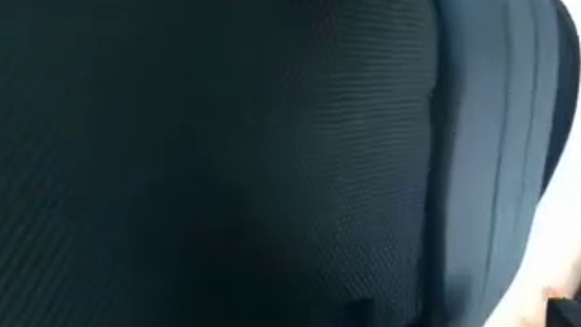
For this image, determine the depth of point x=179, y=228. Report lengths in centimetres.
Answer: Close to 12.7 cm.
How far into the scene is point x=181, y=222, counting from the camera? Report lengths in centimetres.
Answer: Close to 12.7 cm.
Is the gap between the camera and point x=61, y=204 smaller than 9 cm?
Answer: No.
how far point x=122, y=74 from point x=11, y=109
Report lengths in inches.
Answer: I'd say 0.7 in.
